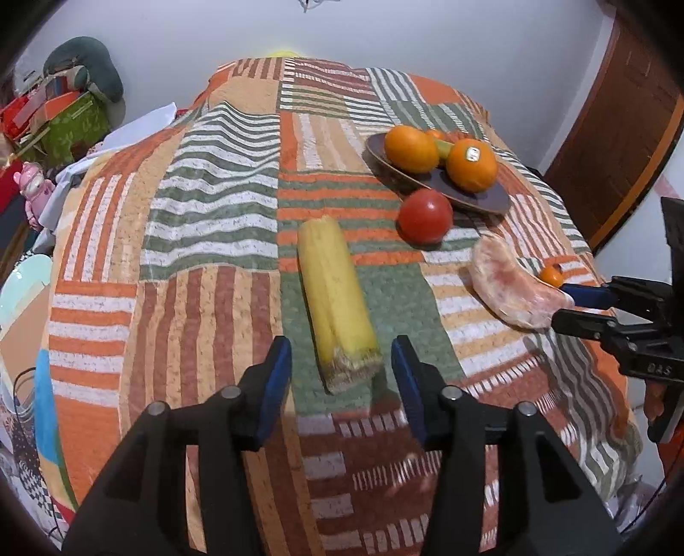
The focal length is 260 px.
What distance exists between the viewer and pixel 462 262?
0.713ft

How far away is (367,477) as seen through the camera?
0.102 metres

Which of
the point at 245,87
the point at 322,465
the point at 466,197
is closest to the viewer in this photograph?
the point at 322,465

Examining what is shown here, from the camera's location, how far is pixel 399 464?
0.355ft

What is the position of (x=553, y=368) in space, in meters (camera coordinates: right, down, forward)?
(0.177, 0.078, 0.158)

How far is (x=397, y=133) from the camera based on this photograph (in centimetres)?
24.3

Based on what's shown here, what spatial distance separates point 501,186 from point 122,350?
1.451 feet

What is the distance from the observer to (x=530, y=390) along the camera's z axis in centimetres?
14.3

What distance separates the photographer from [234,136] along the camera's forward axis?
26.1 cm

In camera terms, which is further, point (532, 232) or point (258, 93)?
point (258, 93)

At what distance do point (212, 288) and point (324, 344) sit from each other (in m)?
0.083

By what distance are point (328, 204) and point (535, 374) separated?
0.225 metres

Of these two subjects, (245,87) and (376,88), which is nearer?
(245,87)

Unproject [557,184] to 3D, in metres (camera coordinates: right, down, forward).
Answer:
(1.746, -0.744, 1.517)

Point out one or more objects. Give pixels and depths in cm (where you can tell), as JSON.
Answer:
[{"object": "pale pink pomelo wedge", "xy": [513, 288], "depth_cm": 17.4}, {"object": "wooden door", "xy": [620, 128]}, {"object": "red tomato", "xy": [425, 216], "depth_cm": 20.0}, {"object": "pink toy", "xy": [36, 192]}, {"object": "patchwork cloth", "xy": [214, 257], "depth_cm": 17.3}, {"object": "green cushion", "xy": [81, 68]}]

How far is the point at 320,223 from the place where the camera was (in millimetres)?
174

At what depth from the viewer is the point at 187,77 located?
0.835 metres

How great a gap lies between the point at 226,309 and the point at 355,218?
131mm
